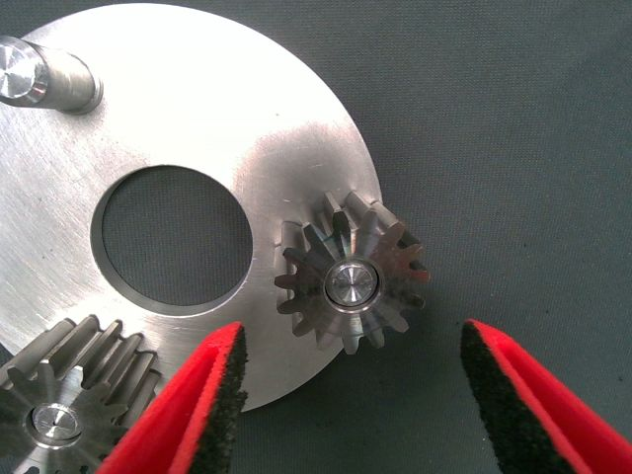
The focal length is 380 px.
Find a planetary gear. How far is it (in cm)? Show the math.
Location: (354, 283)
Edges: (340, 337), (365, 201)
Size in the image = sqrt((365 - 340)^2 + (337 - 201)^2) = 138 px
Real size: about 3.8 cm
Depth = focal length * real size / size in the image = 380 * 3.8 / 138 = 10.5 cm
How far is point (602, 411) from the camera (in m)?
0.161
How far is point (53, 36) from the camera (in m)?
0.098
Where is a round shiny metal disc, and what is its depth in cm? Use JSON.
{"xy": [204, 96], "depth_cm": 10.5}
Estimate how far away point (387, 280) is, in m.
0.097
